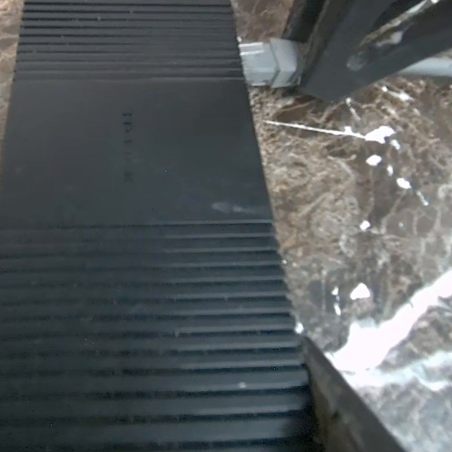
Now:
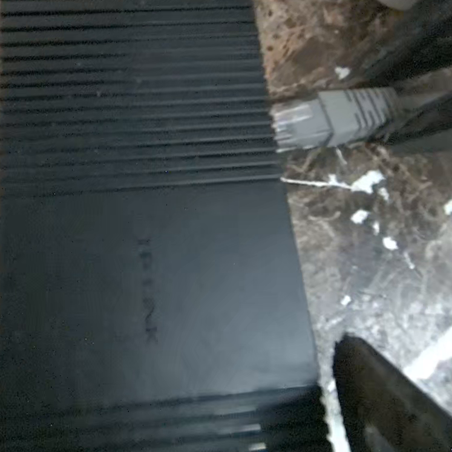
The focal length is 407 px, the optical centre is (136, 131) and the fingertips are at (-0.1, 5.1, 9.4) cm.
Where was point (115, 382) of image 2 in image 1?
[95, 209]
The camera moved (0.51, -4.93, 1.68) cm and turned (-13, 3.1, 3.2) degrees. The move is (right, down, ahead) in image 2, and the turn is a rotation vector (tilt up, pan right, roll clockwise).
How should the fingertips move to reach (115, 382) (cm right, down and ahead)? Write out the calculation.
In image 1: (95, 209)
Lens distortion: small
With the camera's turn undone = (95, 209) rotated by (13, -3.1, -3.2) degrees = (75, 119)
Shift in y = 119 - 382 = -263 px
Pixels from centre = 119 - 131 = -12 px
Depth = (focal length × move down - pixels from centre × move ahead) / shift = (407 × (-4.93) - (-12) × 1.68) / (-263) = (-2006.51 - (-20.16)) / (-263) = -1986.35 / (-263) = 7.6 cm
Right of the camera ≈ -0.4 cm
Down from the camera ≈ 4.4 cm
From the fingertips = (right, down, depth) - fingertips = (-0.4, 4.4, 7.6) - (-0.1, 5.1, 9.4) = (-0.3, -0.7, -1.8) cm
If I closed now, would that point be between the fingertips? maybe
